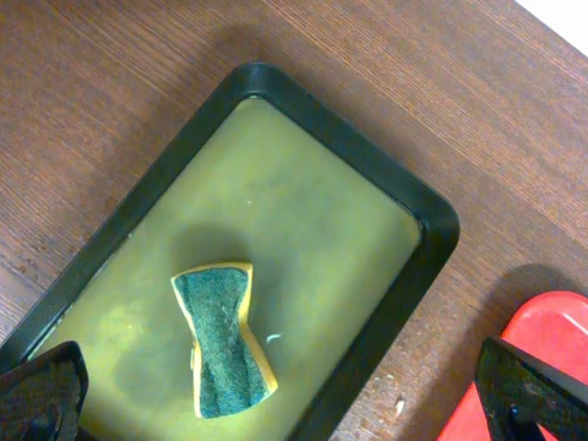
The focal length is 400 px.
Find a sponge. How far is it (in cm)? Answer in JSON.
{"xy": [223, 337], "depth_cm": 25.1}
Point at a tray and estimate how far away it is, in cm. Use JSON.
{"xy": [320, 197], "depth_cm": 29.9}
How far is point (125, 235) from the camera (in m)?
0.27
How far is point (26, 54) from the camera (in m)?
0.29
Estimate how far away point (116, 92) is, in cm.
29.1
